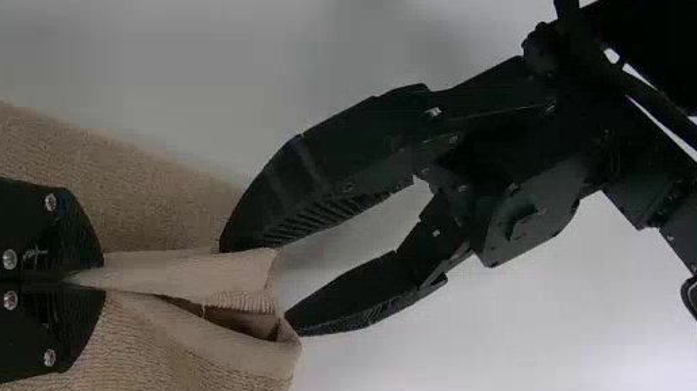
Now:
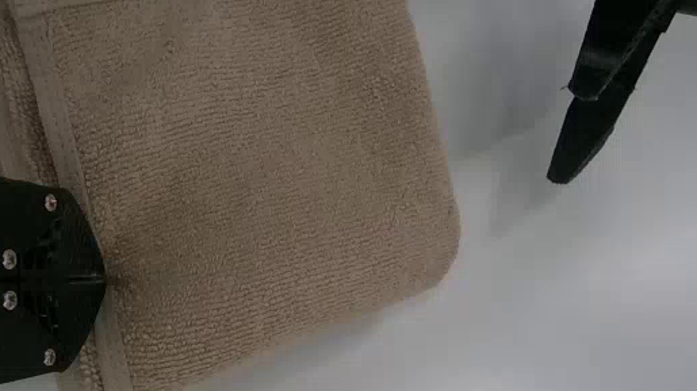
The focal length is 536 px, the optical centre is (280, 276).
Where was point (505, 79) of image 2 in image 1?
hidden
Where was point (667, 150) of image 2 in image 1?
[593, 345]
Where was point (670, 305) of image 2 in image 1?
out of view
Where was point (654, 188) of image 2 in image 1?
[561, 373]
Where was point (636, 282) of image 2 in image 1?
out of view
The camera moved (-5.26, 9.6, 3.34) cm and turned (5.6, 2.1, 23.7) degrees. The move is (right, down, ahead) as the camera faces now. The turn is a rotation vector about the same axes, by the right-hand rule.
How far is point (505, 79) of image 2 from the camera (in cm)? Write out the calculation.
In image 1: hidden, so can't triangulate
Estimated depth ≈ 34.6 cm
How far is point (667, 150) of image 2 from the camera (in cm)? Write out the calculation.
In image 1: (593, 345)
Lens distortion: small
Corrected for the turn = (593, 345) rotated by (-5.6, -2.1, -23.7) degrees = (581, 269)
Shift in y = 269 - 150 = 119 px
Pixels from centre = 269 - 276 = -7 px
Depth = (focal length × move down - pixels from centre × move ahead) / shift = (536 × 9.6 - (-7) × 3.34) / 119 = (5145.6 - (-23.38)) / 119 = 5168.98 / 119 = 43.4 cm
